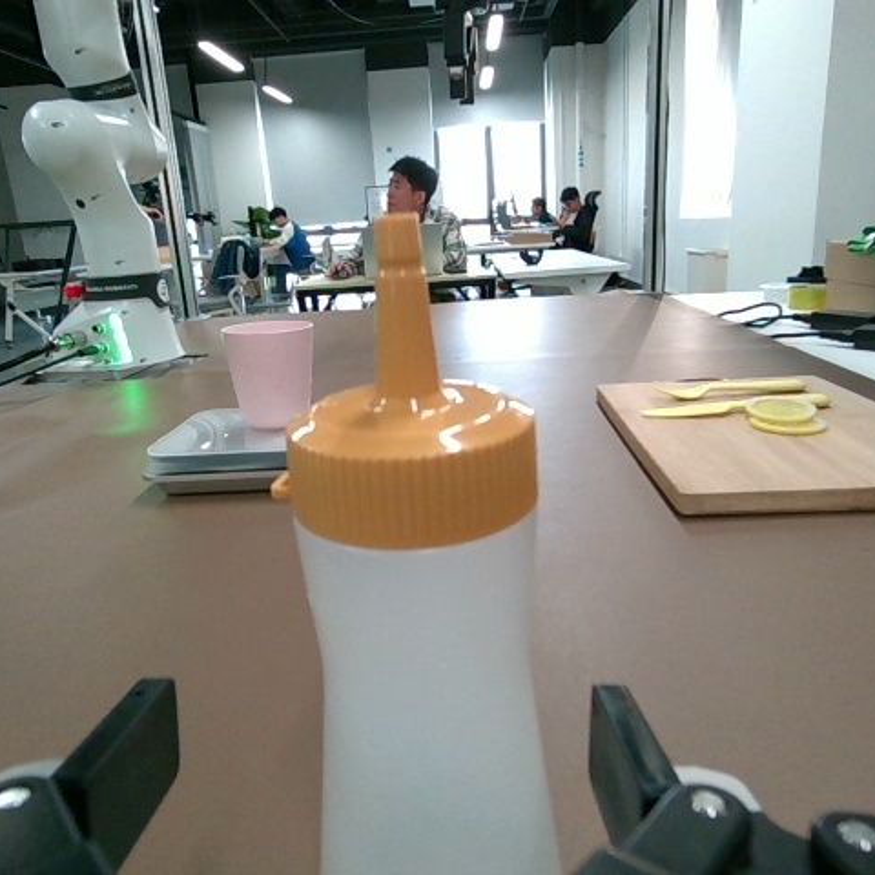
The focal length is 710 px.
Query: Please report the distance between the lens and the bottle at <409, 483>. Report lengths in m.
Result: ~0.128 meters
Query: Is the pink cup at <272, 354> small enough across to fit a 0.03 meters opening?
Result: no
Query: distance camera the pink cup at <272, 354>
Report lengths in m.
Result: ~0.568 meters
